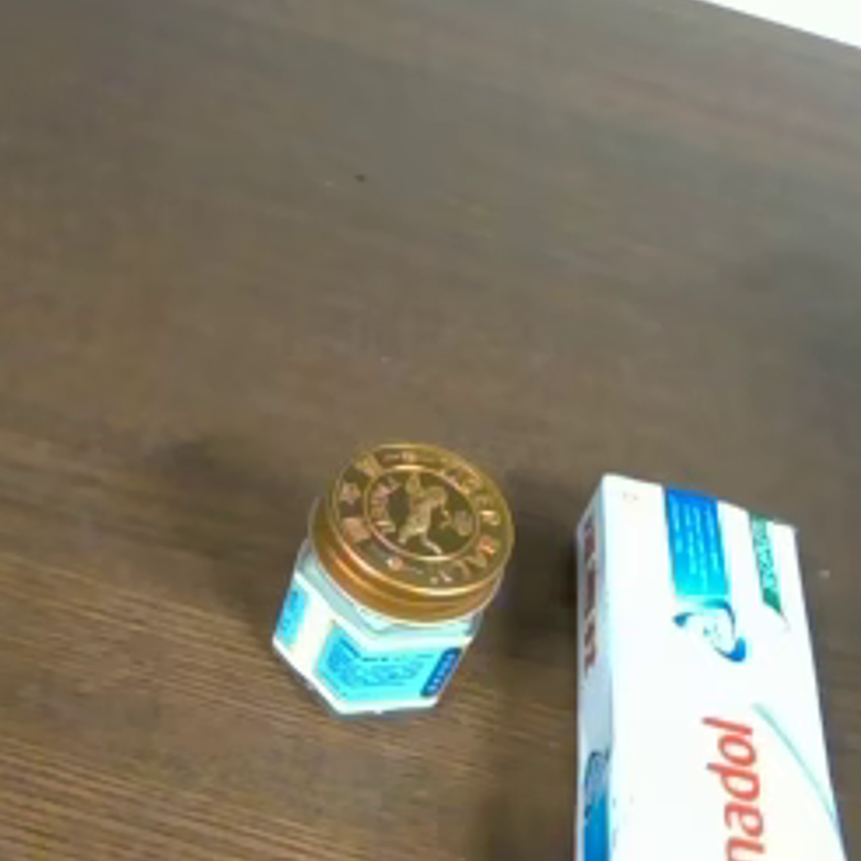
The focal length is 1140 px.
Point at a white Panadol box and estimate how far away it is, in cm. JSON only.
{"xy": [712, 855], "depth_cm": 21.7}
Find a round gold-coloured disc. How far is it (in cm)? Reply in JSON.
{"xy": [414, 516], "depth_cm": 22.5}
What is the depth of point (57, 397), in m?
0.30
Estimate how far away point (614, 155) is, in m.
0.44
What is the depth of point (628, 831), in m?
0.22
